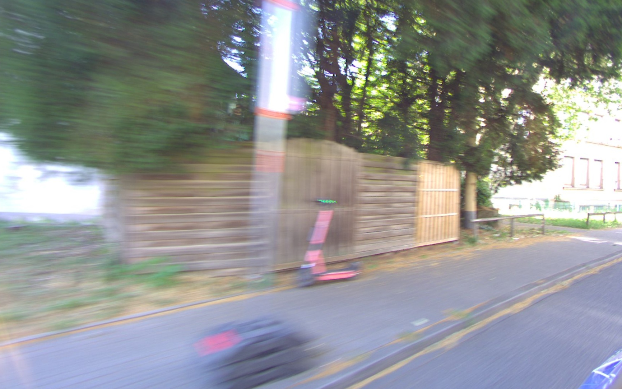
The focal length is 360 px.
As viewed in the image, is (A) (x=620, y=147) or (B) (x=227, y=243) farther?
(A) (x=620, y=147)

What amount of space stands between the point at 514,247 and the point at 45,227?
426 inches

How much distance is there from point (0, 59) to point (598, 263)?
33.7 ft

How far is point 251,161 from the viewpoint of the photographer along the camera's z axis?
5.05 meters

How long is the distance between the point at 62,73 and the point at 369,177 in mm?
4580

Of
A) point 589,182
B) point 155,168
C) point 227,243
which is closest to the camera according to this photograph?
point 155,168

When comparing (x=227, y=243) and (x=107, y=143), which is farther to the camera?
(x=227, y=243)

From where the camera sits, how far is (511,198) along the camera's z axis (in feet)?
101

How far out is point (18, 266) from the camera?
16.5 feet

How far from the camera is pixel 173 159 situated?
4.32 metres

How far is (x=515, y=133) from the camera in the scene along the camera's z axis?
10.1 meters

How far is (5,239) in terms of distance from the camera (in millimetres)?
6722

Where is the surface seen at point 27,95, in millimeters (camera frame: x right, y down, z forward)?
(-2603, -878, 3330)

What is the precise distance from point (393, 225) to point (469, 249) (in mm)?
2482

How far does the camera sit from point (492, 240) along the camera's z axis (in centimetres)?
925

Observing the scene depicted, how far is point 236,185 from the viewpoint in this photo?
16.2 feet

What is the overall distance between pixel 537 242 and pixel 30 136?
1077 cm

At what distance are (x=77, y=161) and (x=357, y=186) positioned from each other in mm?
4074

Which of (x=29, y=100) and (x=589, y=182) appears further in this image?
(x=589, y=182)

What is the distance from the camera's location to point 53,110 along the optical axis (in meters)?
3.46

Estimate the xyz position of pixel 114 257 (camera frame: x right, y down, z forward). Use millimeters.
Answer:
(-2899, 897, 5332)

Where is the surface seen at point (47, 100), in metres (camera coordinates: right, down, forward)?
(-2.53, -0.87, 3.48)

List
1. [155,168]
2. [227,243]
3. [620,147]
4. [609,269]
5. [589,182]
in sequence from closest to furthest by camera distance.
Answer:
[155,168] < [227,243] < [609,269] < [589,182] < [620,147]
